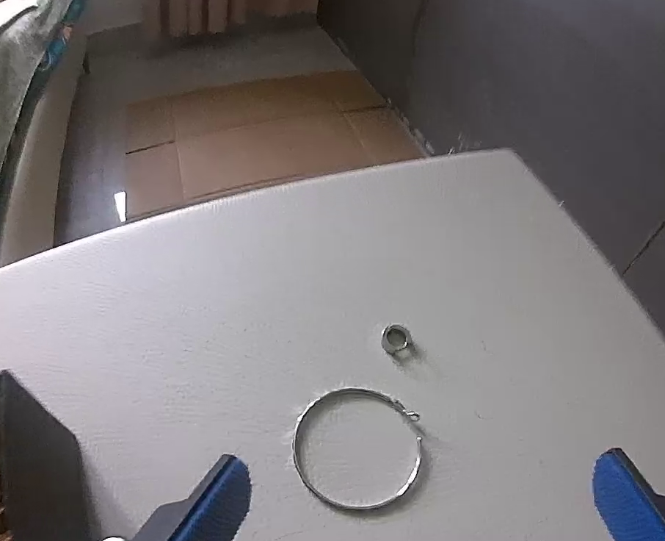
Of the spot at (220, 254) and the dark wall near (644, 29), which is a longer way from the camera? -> The dark wall near (644, 29).
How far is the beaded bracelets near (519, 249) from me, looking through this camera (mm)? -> I don't see any beaded bracelets in this image.
